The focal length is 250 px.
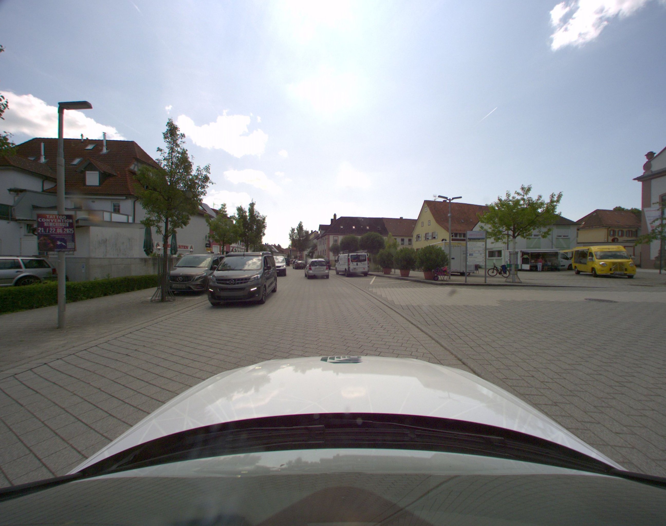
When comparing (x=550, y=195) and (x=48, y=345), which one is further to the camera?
(x=550, y=195)

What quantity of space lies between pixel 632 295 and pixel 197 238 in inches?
1504

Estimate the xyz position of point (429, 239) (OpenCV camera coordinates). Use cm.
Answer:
(1744, -413, 4726)

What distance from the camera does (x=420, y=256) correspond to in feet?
49.6

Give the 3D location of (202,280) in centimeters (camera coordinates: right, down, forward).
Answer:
(-611, 86, 1126)

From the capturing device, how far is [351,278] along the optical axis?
19.8 m

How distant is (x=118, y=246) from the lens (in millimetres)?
12351

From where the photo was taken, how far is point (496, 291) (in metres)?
11.2

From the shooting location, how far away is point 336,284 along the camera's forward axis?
51.8 feet

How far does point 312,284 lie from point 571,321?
12477 mm

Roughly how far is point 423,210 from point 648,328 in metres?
46.3

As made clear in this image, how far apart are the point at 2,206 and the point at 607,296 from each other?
37074 mm

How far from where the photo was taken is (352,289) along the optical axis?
42.8 ft

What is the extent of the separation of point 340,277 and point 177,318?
14.9 meters

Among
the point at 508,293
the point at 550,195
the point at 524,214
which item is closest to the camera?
the point at 508,293

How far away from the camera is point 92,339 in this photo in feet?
16.8

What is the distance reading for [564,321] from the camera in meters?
6.00

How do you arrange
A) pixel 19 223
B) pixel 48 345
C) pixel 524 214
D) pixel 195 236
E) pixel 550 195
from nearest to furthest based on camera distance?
1. pixel 48 345
2. pixel 550 195
3. pixel 524 214
4. pixel 19 223
5. pixel 195 236

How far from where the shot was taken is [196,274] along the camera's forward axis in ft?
36.4

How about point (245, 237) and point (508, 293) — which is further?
point (245, 237)

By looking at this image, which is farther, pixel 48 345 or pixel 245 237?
pixel 245 237

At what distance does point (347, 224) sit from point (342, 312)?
53489mm

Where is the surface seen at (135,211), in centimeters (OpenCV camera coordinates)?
(-1950, -474, 2403)
